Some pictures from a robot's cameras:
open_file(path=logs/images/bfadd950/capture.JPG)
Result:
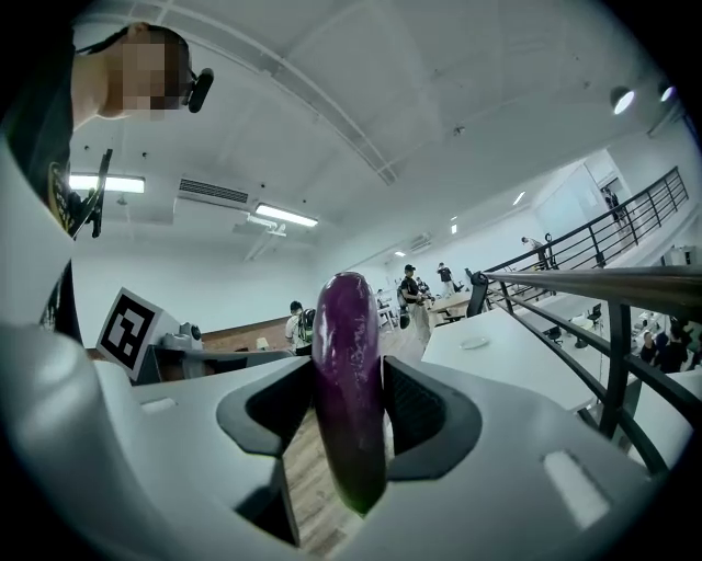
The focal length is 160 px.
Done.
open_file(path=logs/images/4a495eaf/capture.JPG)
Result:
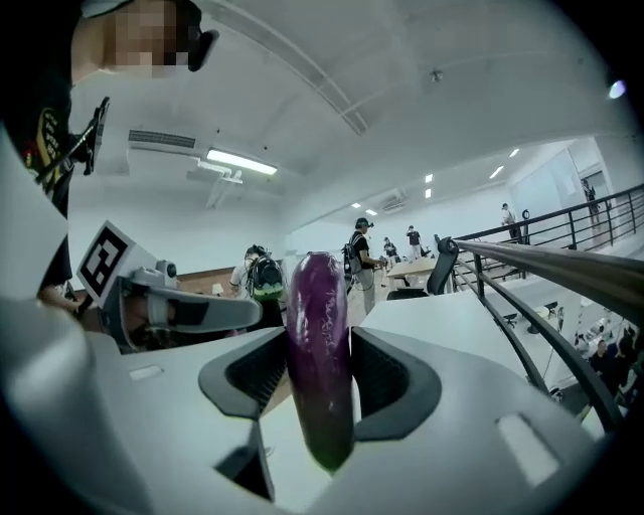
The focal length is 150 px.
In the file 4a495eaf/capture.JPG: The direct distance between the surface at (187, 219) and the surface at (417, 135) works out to 4.50 meters.
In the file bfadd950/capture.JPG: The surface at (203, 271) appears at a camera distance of 2.44 meters.
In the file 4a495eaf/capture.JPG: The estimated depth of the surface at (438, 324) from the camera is 0.52 meters.
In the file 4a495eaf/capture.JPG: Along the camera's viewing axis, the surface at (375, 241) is 7.26 meters out.
